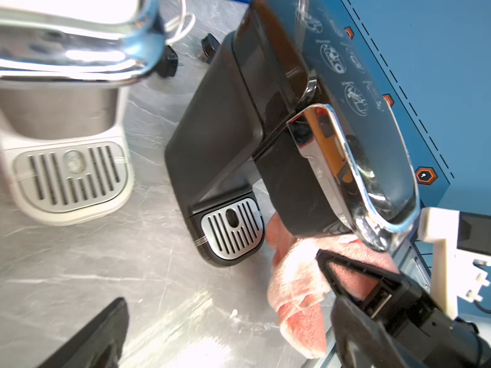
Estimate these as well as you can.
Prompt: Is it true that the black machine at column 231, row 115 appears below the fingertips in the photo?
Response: no

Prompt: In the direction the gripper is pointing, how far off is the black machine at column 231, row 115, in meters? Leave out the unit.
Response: 0.135

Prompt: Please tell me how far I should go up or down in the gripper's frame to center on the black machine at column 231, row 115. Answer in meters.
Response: up by 0.056

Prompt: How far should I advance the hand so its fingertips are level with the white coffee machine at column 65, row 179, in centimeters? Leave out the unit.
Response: 15.2

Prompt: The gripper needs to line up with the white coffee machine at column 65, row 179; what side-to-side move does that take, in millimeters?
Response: left by 182

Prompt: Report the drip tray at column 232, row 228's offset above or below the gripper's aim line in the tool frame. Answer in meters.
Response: down by 0.107

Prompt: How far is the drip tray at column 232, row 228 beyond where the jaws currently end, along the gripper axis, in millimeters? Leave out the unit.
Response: 197

